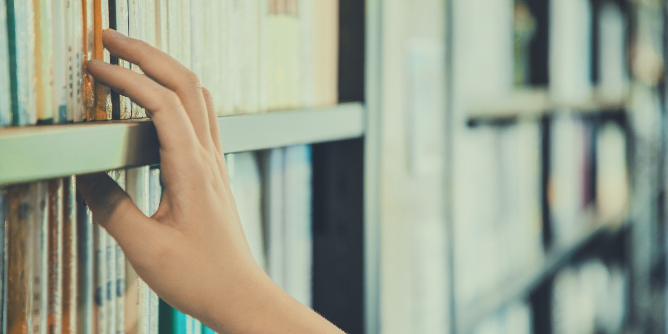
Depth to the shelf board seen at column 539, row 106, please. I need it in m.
It's 2.29 metres away.
